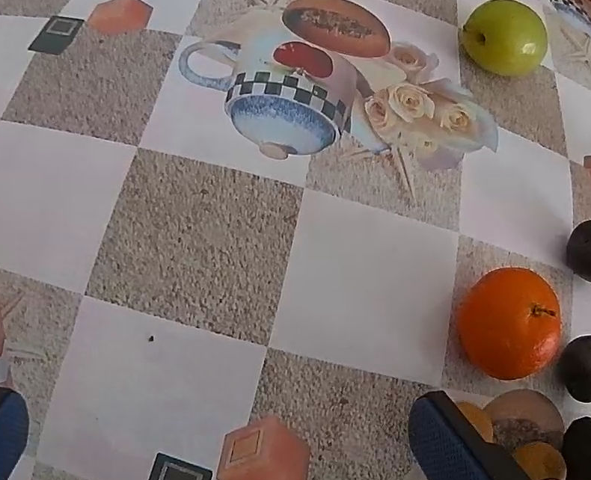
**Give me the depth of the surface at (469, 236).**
18.2 cm

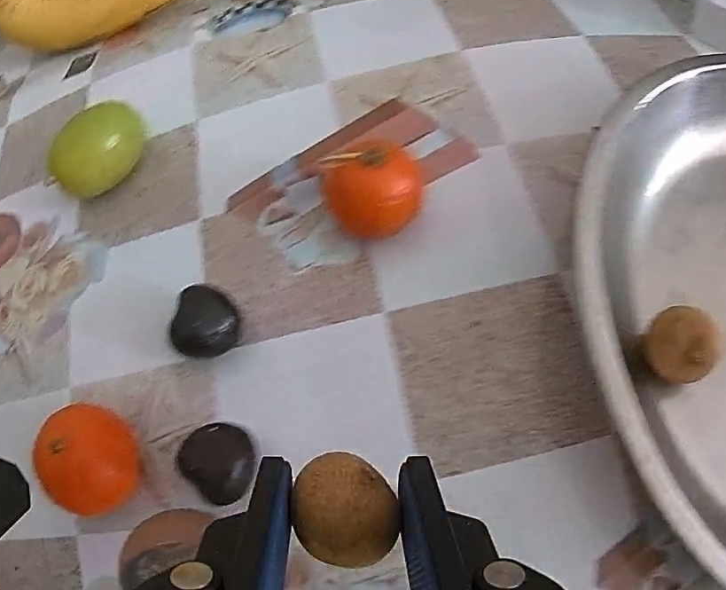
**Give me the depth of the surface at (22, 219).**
24.5 cm

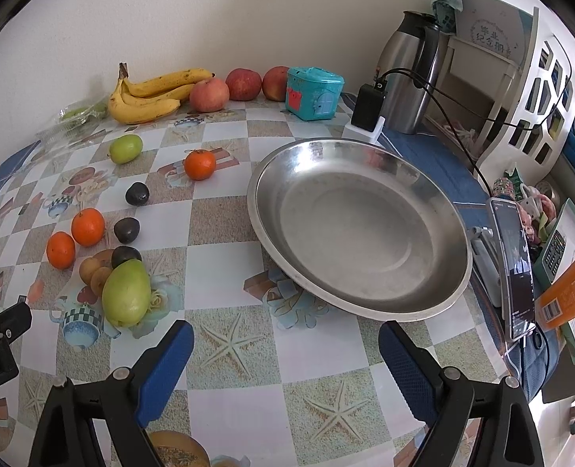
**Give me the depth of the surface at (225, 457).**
10.1 cm

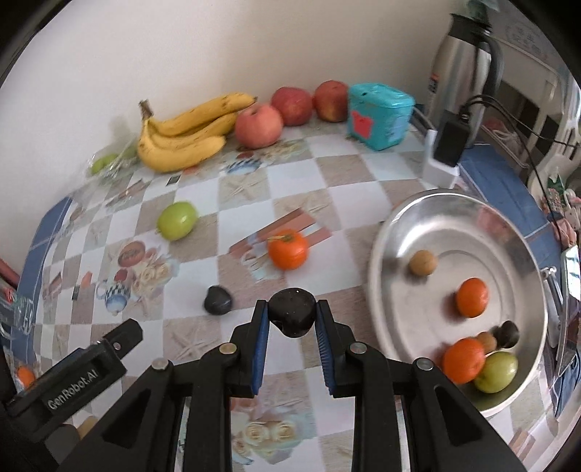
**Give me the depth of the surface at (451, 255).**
19.5 cm

